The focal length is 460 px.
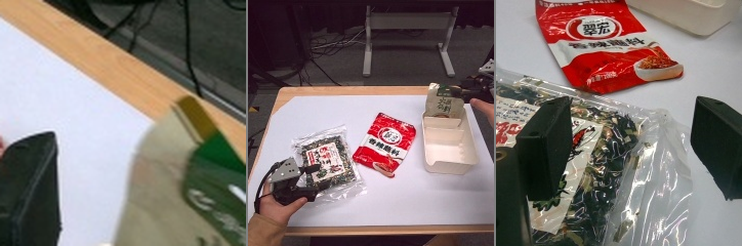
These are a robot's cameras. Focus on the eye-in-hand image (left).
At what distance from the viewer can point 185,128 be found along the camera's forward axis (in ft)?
0.657

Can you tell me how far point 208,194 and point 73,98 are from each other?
10.28 inches

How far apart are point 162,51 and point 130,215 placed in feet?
4.558

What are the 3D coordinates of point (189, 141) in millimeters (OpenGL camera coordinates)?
(29, -8, -197)

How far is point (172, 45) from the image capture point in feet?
5.298

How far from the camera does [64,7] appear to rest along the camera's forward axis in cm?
169.0

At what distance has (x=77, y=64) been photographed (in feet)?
1.612

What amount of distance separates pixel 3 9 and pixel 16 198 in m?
0.511

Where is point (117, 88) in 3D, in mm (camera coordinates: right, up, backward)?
(-5, 36, -474)

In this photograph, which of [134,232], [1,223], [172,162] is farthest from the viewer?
[134,232]

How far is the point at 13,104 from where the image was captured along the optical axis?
1.385 ft

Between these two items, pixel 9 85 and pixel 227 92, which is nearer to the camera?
pixel 9 85

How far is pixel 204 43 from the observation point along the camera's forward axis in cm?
163.2

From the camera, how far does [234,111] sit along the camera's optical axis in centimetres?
140.7

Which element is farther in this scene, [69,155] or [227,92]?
[227,92]

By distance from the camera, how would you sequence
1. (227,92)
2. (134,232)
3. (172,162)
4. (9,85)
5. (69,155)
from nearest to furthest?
(172,162), (134,232), (69,155), (9,85), (227,92)

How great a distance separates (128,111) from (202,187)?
0.240 meters

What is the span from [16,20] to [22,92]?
13.7 cm

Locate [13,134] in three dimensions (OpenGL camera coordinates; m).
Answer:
(-0.094, -0.010, -0.399)

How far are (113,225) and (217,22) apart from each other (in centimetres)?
149.9

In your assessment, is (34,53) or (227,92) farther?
(227,92)

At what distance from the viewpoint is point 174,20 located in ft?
5.634

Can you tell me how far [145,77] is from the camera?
0.491m
